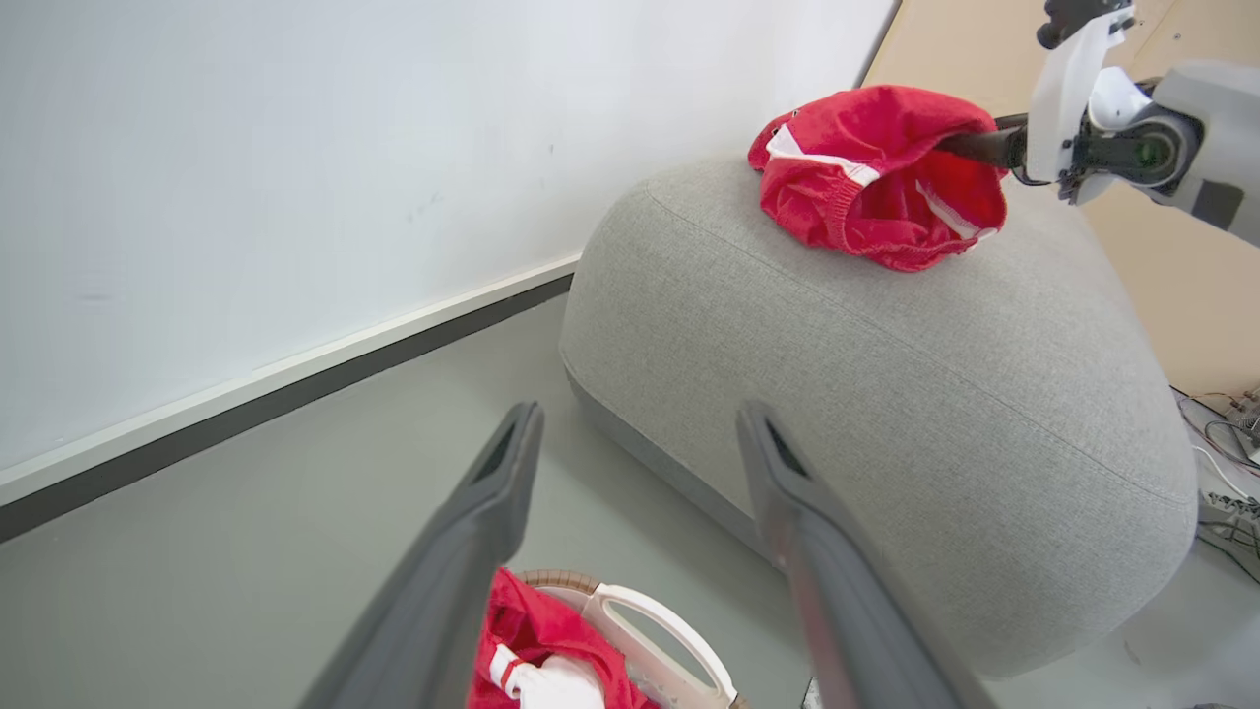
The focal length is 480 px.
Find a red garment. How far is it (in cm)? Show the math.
Position in the image: (903, 195)
Endpoints: (861, 89), (897, 269)
Span in pixels = √((897 - 861)² + (269 - 89)²) = 184 px
True span ≈ 14.7 cm
Depth = focal length × true span / span in pixels = 480 × 14.7 / 184 = 38.3 cm
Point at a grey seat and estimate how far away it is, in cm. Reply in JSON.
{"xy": [960, 380], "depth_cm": 34.4}
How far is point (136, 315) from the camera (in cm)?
37.2
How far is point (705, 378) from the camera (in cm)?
43.1
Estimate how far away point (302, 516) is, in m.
0.462
